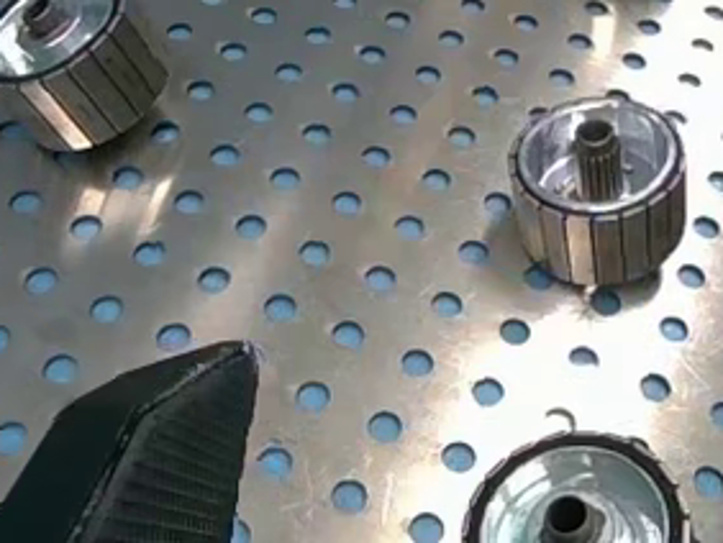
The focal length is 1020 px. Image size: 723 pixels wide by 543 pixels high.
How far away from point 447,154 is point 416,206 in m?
0.019

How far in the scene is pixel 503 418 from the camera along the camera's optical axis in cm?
21.7

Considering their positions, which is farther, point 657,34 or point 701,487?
point 657,34

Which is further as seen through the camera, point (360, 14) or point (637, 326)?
point (360, 14)

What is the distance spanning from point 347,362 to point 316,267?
0.027 m

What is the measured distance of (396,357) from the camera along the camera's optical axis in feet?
0.745

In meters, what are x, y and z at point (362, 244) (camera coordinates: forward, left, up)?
(0.245, -0.001, 0.007)

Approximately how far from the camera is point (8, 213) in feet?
0.819

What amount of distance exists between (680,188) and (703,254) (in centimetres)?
2.3

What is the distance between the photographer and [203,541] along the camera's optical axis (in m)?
0.092

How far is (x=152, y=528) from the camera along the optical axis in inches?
3.26

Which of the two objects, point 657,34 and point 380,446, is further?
point 657,34

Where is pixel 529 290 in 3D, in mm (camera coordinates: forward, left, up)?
(236, -40, -5)

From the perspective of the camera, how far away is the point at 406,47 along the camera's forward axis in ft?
0.937

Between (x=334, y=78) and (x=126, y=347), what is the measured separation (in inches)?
3.75

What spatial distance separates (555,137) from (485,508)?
93 millimetres

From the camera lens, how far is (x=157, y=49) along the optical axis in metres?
0.272

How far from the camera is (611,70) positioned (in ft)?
0.919

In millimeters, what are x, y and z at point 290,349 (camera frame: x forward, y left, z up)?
(228, 15, -17)

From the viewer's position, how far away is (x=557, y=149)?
9.20 inches

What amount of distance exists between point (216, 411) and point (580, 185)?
0.482 ft
